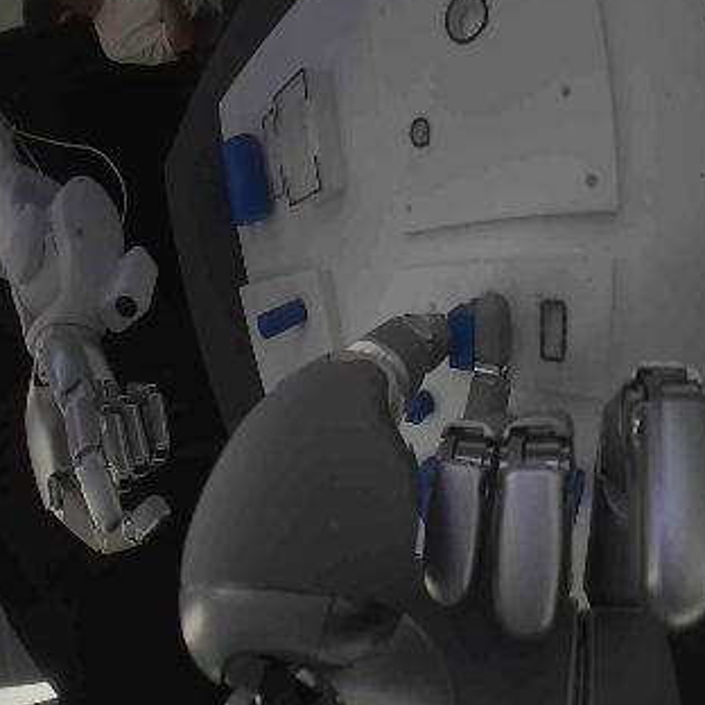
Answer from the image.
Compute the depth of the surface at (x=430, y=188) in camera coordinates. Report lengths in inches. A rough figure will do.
6

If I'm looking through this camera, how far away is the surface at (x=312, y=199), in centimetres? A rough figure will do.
20

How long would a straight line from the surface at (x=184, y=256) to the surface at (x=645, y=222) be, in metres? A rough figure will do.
0.65

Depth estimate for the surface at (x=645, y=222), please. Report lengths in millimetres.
80

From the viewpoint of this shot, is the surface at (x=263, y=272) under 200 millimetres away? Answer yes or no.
no

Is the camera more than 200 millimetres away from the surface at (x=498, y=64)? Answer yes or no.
no

